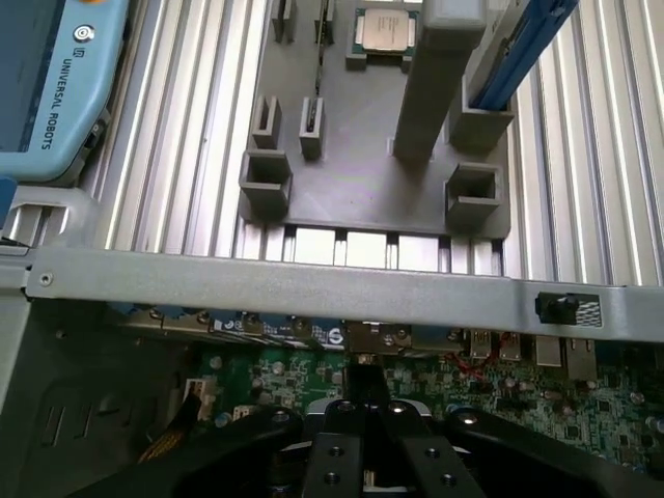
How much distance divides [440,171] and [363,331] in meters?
0.199

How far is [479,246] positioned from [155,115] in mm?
289

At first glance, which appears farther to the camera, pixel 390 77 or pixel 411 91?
pixel 390 77

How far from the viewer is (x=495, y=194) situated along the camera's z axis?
0.902ft

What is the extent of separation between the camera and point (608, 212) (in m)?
0.315

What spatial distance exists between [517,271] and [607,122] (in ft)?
0.514

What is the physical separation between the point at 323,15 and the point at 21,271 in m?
0.300

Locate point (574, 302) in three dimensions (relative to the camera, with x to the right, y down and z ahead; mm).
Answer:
(69, 14, 116)

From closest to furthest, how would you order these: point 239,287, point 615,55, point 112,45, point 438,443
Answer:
1. point 438,443
2. point 239,287
3. point 112,45
4. point 615,55

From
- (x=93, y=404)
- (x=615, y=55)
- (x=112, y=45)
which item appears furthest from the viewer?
(x=615, y=55)

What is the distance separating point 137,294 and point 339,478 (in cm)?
8.8

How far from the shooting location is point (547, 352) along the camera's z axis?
0.238 m

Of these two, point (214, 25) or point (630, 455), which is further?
point (214, 25)

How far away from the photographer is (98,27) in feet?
1.084

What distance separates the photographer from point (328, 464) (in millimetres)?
80

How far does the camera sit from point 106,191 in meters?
0.328

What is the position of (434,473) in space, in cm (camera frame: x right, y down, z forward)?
(1.9, 4.1, 7.6)

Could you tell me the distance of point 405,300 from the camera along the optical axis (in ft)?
0.415

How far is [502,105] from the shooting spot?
0.289 m

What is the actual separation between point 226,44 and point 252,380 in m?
0.294

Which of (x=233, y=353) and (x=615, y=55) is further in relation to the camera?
(x=615, y=55)

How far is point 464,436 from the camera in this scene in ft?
0.325

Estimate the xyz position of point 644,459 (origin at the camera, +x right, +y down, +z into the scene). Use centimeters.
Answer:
(19.0, 12.5, 24.6)
